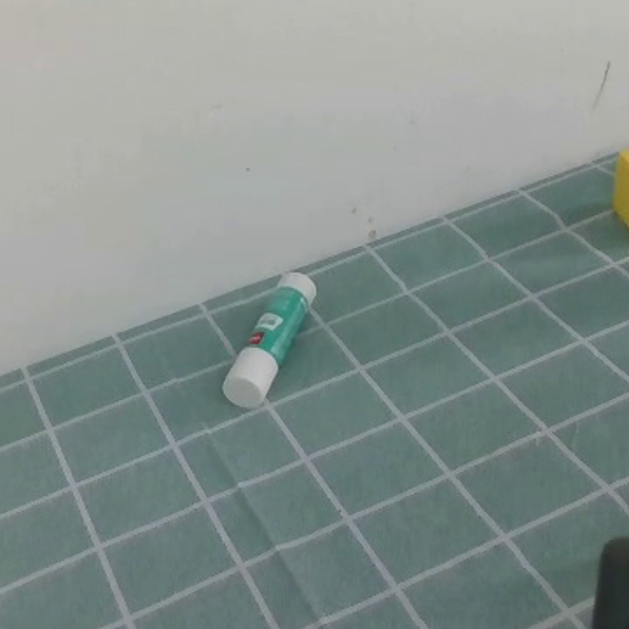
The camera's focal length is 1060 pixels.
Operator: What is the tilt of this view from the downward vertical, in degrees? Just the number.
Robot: 53
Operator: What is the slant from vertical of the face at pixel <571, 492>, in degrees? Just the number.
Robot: 90
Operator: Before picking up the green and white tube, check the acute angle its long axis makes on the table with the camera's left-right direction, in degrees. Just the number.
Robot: 72
